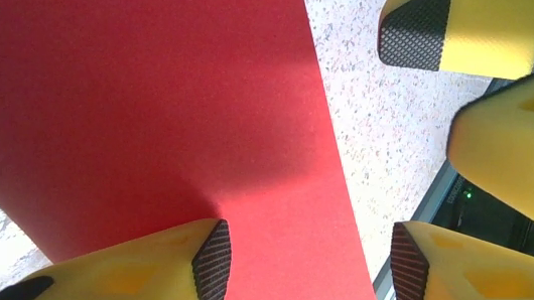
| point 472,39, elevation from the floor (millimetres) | 79 |
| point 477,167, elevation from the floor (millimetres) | 96 |
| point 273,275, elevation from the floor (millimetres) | 49 |
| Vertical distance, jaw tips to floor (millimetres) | 64 |
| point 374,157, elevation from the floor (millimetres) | 0 |
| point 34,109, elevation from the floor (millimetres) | 30 |
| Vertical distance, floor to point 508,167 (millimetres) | 101 |
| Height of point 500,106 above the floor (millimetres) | 98 |
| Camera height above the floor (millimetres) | 112 |
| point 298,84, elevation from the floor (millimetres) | 57 |
